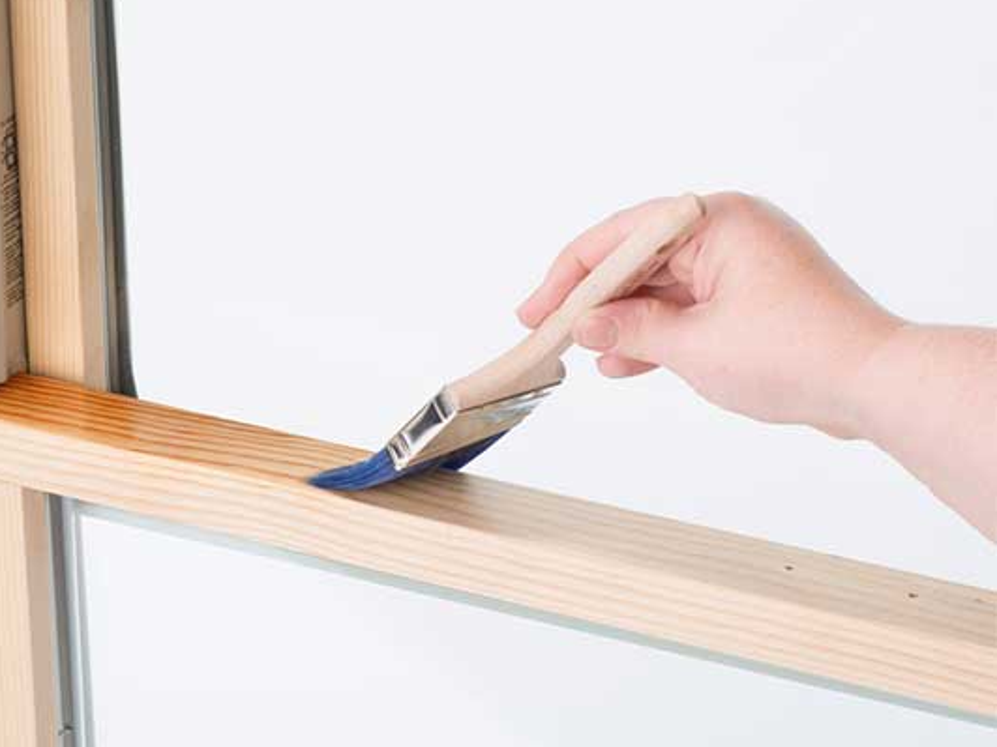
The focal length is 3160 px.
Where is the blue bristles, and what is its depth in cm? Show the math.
Pixel: (388, 470)
Edge pixels: (312, 483), (505, 435)
Apparent size = √((505 - 312)² + (483 - 435)²) = 199 px
Actual size ≈ 7.9 cm
Distance = focal length × actual size / apparent size = 3160 × 7.9 / 199 = 125.4 cm
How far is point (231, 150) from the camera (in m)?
1.341
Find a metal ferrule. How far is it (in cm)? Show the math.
Pixel: (458, 425)
Edge pixels: (386, 448), (557, 384)
Apparent size = √((557 - 386)² + (448 - 384)²) = 183 px
Actual size ≈ 7.0 cm
Distance = focal length × actual size / apparent size = 3160 × 7.0 / 183 = 120.9 cm
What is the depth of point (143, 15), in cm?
133.4
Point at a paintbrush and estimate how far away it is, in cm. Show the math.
Pixel: (518, 367)
Edge pixels: (323, 487), (701, 206)
Apparent size = √((701 - 323)² + (487 - 206)²) = 471 px
Actual size ≈ 18.0 cm
Distance = focal length × actual size / apparent size = 3160 × 18.0 / 471 = 120.8 cm
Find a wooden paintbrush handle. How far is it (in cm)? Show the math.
Pixel: (580, 302)
Edge pixels: (461, 407), (699, 201)
Apparent size = √((699 - 461)² + (407 - 201)²) = 315 px
Actual size ≈ 11.8 cm
Distance = focal length × actual size / apparent size = 3160 × 11.8 / 315 = 118.4 cm
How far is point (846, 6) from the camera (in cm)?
123.1
